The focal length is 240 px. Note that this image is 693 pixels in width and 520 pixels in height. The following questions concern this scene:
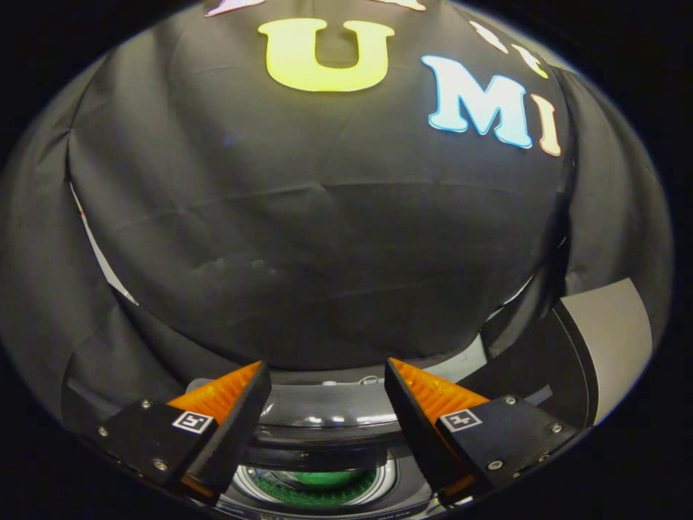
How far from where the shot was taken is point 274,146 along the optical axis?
425 mm

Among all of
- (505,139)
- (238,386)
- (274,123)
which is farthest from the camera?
(505,139)

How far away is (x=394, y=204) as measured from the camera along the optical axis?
56.7cm

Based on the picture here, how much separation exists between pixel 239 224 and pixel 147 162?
0.918ft

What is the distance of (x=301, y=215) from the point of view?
53.6cm

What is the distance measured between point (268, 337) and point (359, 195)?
57.0 cm

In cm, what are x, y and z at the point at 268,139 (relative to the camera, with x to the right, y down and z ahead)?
(-15.5, -28.8, 41.2)

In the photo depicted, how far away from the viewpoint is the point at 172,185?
0.37 metres

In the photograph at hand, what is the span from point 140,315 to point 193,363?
262mm

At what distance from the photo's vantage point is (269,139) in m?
0.41

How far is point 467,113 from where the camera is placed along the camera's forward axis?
43.8 cm

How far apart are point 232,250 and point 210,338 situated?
1.151ft

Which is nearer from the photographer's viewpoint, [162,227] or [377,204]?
[162,227]

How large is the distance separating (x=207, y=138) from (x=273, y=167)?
16.8 cm

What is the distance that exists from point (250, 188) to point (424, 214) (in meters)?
0.43

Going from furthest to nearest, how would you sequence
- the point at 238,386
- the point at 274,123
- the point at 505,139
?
the point at 505,139 → the point at 274,123 → the point at 238,386

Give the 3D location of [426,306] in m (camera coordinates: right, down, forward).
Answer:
(0.291, 0.188, 0.801)

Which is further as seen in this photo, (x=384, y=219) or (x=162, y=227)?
(x=384, y=219)

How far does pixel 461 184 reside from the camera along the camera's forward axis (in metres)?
0.56

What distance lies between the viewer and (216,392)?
0.305 feet

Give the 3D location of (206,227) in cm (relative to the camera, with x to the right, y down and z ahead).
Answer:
(-31.4, -8.7, 46.3)

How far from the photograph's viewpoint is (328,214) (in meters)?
0.55
